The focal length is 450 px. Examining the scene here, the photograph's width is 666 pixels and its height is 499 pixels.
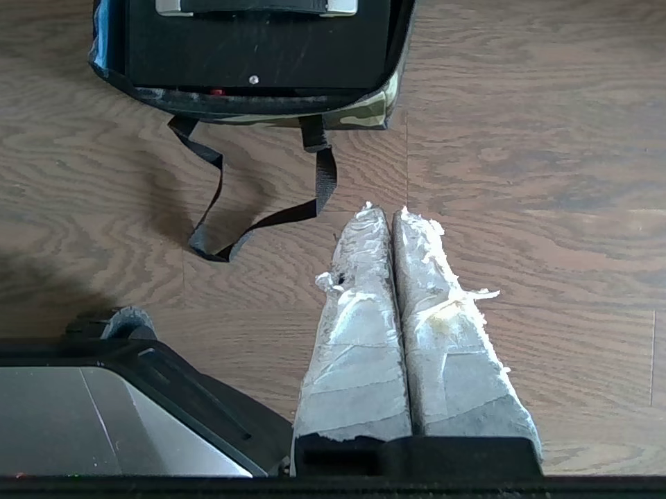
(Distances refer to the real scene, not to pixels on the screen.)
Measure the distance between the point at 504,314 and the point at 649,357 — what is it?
19.7cm

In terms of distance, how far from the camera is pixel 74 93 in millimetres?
613

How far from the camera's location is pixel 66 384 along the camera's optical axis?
369 millimetres

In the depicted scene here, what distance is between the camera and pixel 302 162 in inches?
23.09

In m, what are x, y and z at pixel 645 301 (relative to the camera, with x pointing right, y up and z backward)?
(0.403, -0.067, -0.560)

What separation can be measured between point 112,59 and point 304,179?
24.6cm

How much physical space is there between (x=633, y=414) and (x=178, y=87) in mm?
678

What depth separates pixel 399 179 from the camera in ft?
1.889

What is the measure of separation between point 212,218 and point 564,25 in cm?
50.8

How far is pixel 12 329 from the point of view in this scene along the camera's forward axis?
649 millimetres

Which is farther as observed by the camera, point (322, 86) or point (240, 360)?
point (240, 360)

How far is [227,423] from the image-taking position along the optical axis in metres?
0.402

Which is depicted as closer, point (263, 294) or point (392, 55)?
point (392, 55)

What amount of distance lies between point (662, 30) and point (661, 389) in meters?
0.455

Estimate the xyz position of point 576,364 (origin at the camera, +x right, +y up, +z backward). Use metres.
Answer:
(0.320, -0.151, -0.574)

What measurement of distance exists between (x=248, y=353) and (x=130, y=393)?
256 mm

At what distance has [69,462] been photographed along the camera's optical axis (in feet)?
1.237

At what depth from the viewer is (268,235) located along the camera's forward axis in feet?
1.963

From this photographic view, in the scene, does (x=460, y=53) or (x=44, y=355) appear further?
(x=460, y=53)

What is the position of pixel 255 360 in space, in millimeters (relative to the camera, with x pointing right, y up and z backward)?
(-105, -152, -616)

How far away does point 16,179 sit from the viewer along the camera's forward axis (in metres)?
0.631
